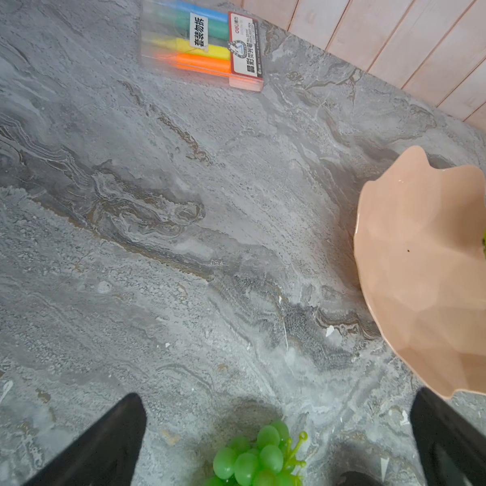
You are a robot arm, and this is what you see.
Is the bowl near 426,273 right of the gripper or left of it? Right.
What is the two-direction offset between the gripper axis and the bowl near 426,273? Right by 19.1 centimeters / down by 9.1 centimeters.
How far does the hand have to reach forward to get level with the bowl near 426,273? Approximately 23.1 centimeters.
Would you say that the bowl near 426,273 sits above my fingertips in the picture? Yes.
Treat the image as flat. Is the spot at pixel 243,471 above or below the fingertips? Below.
